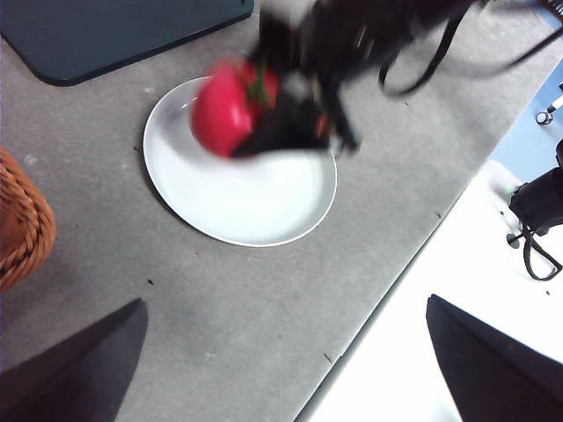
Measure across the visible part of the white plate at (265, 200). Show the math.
Actual size ~ 17.8 cm
Edge pixels: (148, 121), (317, 223)
Size in the image = sqrt((317 - 148)**2 + (223 - 121)**2) = 197 px
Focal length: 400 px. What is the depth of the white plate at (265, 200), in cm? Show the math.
Depth = focal length * actual size / size in the image = 400 * 17.8 / 197 = 36.1 cm
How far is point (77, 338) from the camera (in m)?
0.096
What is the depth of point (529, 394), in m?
0.077
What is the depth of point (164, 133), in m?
0.364
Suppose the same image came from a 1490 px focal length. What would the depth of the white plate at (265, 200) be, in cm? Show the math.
Depth = focal length * actual size / size in the image = 1490 * 17.8 / 197 = 134.6 cm
